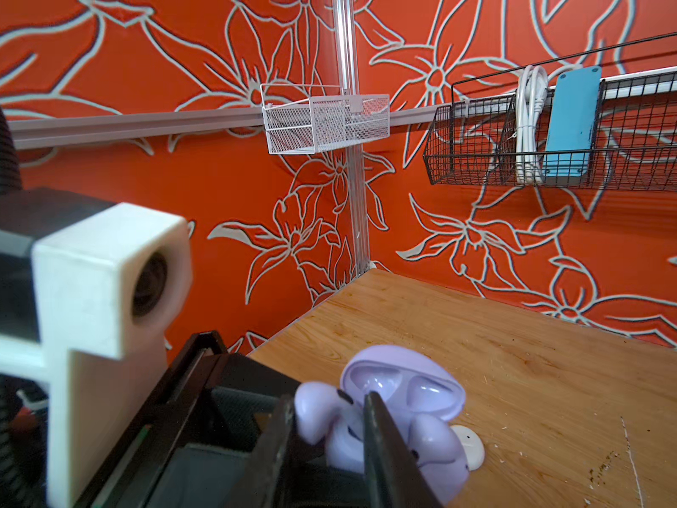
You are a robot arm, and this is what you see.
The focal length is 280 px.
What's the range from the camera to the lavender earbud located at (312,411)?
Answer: Around 9.0 cm
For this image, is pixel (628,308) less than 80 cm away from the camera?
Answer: Yes
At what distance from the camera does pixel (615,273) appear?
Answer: Around 53.4 cm
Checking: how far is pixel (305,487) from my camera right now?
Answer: Around 9.2 cm
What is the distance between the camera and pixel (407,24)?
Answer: Around 61.2 cm
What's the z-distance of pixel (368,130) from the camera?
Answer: Around 62.2 cm
